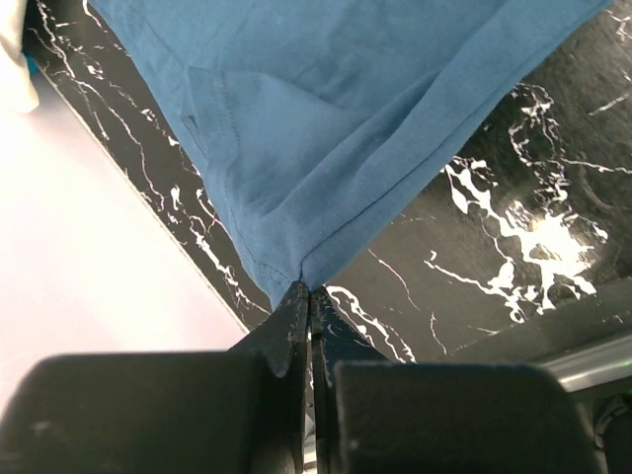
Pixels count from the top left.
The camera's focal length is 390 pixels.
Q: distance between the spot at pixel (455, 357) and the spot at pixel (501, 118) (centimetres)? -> About 16.0 cm apart.
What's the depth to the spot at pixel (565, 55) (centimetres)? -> I'd estimate 17.8 cm.
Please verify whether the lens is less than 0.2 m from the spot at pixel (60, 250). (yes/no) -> no
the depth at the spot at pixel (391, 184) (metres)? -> 0.183 m, roughly.
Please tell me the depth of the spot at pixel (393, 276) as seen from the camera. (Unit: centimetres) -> 26.6 cm.
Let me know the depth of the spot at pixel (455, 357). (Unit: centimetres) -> It's about 26.6 cm away.
